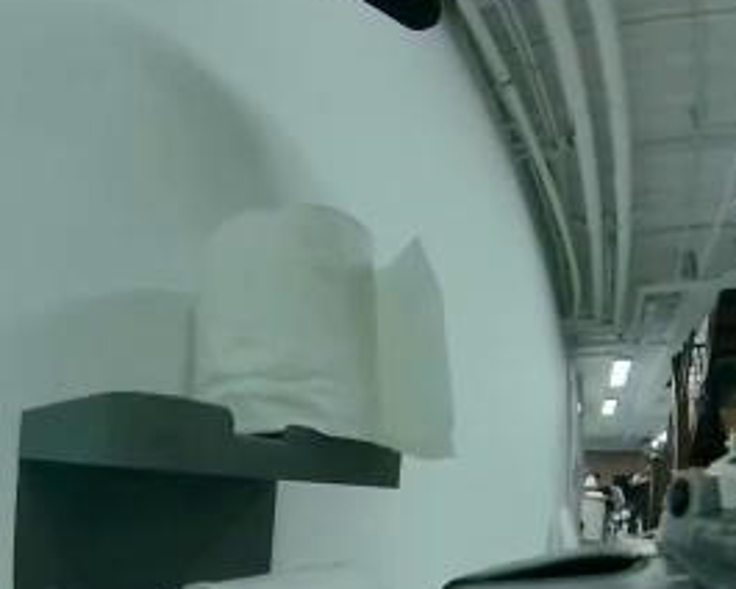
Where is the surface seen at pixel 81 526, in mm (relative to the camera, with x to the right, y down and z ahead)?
(-123, 96, 134)

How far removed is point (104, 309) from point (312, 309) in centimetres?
10.1

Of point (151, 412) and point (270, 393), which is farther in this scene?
point (270, 393)

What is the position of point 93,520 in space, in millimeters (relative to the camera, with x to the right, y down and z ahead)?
(-120, 95, 139)

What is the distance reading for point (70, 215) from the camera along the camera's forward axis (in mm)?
173

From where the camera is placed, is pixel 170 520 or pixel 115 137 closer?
pixel 170 520

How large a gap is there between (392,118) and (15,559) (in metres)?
0.643

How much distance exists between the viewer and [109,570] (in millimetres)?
137

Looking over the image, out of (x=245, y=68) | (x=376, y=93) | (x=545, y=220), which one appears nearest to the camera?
(x=245, y=68)

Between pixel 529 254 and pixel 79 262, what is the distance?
6.162 feet

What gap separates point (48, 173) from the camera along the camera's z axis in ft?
0.550

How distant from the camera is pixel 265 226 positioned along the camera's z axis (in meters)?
0.178

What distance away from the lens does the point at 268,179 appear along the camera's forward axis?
1.056 ft

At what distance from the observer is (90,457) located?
0.291 feet

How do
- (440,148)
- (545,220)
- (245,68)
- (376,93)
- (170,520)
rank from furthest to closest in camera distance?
(545,220), (440,148), (376,93), (245,68), (170,520)

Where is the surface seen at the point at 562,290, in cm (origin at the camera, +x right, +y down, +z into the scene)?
(148.2, -8.8, 339.6)

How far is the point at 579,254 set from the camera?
2.918m

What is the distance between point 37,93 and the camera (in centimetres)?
17.2

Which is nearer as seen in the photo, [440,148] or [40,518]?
[40,518]

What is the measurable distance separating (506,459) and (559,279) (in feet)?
8.452

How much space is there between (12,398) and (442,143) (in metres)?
0.836

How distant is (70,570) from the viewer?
0.121 meters
